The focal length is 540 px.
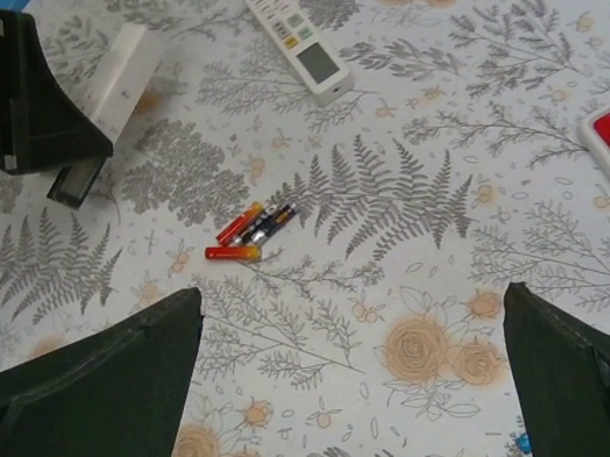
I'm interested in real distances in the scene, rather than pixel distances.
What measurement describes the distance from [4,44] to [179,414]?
0.297 meters

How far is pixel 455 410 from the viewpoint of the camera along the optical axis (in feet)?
1.087

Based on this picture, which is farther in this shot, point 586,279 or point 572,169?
point 572,169

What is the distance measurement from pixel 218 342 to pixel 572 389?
326mm

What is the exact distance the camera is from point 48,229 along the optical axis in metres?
0.485

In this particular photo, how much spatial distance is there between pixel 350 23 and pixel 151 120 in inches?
7.72

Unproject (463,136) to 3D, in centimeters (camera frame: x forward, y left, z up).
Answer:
(39.4, -12.0, 6.9)

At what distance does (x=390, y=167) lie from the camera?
404 millimetres

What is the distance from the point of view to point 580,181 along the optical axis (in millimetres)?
355

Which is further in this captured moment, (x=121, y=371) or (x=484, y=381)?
(x=484, y=381)

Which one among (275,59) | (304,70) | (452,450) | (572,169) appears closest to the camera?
(452,450)

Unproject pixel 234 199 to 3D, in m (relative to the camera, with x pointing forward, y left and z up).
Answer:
(0.437, 0.055, 0.023)

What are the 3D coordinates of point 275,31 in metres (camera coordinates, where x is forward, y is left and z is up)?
(0.458, 0.024, 0.167)

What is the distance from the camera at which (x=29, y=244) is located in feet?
1.596

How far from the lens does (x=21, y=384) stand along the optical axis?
0.084 metres

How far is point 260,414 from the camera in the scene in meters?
0.370

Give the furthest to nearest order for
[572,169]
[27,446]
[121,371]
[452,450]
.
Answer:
1. [572,169]
2. [452,450]
3. [121,371]
4. [27,446]

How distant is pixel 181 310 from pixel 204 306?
0.930ft

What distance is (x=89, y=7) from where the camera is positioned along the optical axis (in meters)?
0.574

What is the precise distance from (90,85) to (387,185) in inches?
9.88

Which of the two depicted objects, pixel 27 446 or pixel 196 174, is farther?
pixel 196 174

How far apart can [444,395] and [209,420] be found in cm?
16.5

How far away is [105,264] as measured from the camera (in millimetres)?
454
